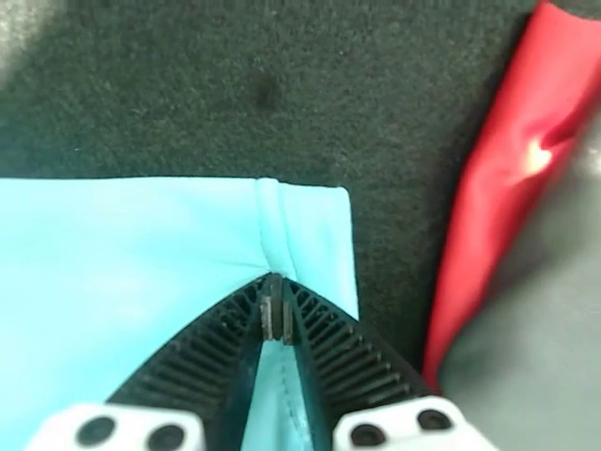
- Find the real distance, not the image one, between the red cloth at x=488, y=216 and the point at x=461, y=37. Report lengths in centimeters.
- 5.2 centimeters
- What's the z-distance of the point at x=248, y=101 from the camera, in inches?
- The camera is 5.0 inches from the point at x=248, y=101.
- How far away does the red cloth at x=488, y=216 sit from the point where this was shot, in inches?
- 4.8 inches.
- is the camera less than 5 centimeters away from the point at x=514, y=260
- No.
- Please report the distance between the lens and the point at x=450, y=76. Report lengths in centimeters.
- 12.6 centimeters.
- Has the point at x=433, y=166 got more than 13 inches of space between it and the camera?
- No.
